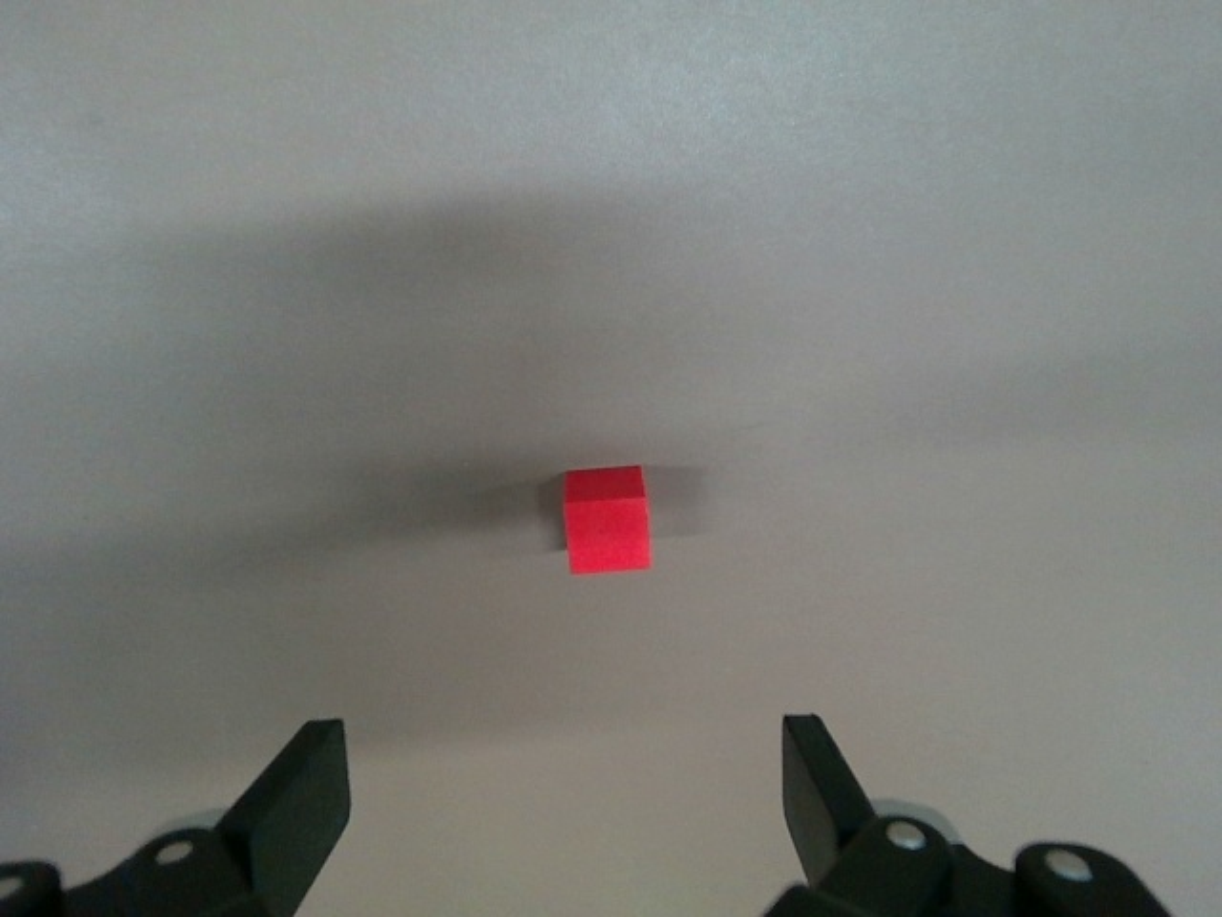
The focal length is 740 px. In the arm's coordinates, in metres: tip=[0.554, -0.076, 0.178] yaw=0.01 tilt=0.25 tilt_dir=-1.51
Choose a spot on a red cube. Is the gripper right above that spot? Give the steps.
Red cube: pixel (604, 497)
Going straight down, the gripper lands at: (580, 446)
Gap right in the image ~ 0.010 m
Gap up in the image ~ -0.012 m
Image right, in the arm's axes = (cos(yaw), sin(yaw)) = (cos(0.01), sin(0.01)) = (1.000, 0.010)
Image up, in the arm's axes = (-sin(yaw), cos(yaw)) = (-0.010, 1.000)
Move = gap right * image right + gap up * image up = 0.010 * (1.000, 0.010) + (-0.012) * (-0.010, 1.000) = (0.010, -0.012) m
Target = tip + move = (0.554, -0.076) + (0.010, -0.012) = (0.564, -0.088) m
Length of the move = sqrt(0.010**2 + (-0.012)**2) = 0.016 m
Lined up (within 0.02 m)? 0.016 < 0.02, so yes
